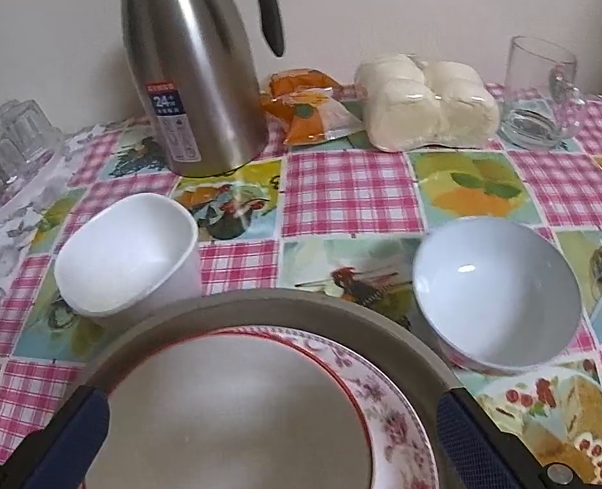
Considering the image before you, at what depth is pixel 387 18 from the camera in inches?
18.62

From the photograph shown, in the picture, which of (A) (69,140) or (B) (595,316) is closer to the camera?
(B) (595,316)

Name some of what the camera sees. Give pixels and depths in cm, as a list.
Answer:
- metal pan [326, 304]: 21.4 cm
- round bowl [495, 292]: 25.3 cm
- steel thermos [197, 65]: 33.2 cm
- red-rimmed bowl [226, 455]: 15.8 cm
- white square bowl [129, 257]: 32.2 cm
- floral plate [397, 474]: 16.3 cm

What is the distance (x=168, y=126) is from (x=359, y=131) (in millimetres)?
199

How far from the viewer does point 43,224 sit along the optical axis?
0.397 metres

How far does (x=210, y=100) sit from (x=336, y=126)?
0.444ft

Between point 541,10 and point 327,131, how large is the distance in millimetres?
410

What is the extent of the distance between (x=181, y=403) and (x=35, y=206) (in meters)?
0.426

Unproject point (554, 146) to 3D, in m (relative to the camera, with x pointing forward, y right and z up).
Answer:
(0.386, 0.301, 0.120)

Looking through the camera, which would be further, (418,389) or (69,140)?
(69,140)

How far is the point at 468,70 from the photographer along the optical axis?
385 mm

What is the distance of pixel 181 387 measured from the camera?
0.158 metres

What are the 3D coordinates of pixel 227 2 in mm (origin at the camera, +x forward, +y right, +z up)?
(325, -66, 236)

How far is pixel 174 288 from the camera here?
252mm

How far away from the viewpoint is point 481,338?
0.238 meters

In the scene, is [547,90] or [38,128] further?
[38,128]

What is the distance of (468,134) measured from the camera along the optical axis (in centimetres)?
38.0

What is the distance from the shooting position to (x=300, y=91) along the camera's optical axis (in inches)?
17.08
